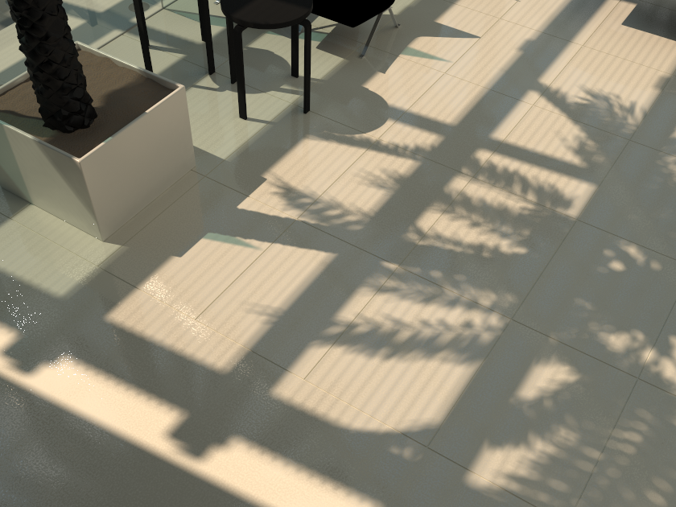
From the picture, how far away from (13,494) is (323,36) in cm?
491

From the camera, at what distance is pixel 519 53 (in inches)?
267

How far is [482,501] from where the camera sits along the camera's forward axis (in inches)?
140

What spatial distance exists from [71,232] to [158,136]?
35.0 inches

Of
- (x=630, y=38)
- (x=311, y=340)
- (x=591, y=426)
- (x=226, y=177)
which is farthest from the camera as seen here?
(x=630, y=38)

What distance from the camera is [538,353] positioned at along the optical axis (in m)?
4.29

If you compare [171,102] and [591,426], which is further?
[171,102]

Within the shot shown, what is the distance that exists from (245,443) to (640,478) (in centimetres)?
215

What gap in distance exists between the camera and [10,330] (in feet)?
13.9

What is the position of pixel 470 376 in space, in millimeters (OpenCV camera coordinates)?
(789, 724, 4145)

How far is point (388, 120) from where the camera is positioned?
5.97 metres

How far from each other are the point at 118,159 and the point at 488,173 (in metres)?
2.69

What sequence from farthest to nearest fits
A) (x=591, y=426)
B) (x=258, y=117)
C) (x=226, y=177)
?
1. (x=258, y=117)
2. (x=226, y=177)
3. (x=591, y=426)

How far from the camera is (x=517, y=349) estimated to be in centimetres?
431

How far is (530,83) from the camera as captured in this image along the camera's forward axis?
6.44 meters

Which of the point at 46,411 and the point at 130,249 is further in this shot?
the point at 130,249

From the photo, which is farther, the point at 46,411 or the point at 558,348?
the point at 558,348

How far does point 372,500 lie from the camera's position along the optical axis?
3.52 metres

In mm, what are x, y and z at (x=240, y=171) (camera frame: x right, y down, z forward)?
(-731, -594, 5423)

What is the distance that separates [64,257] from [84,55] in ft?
5.01

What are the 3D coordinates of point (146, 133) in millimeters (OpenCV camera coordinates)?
(-1264, -773, 4825)

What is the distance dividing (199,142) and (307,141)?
0.83 m

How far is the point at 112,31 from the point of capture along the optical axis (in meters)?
6.63
